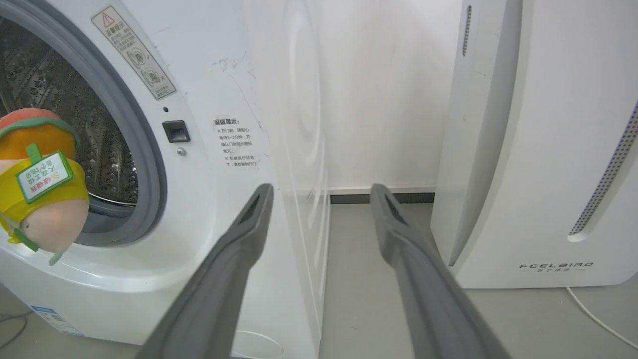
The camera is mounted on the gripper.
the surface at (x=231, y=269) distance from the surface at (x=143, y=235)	351 mm
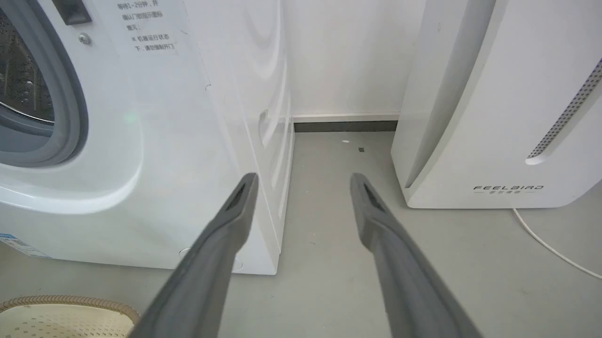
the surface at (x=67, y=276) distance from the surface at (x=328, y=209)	638 mm
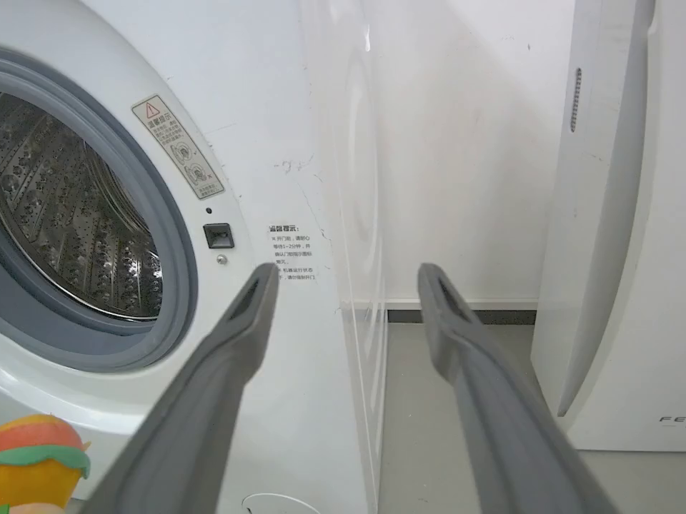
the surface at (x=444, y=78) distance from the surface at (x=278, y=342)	583 mm
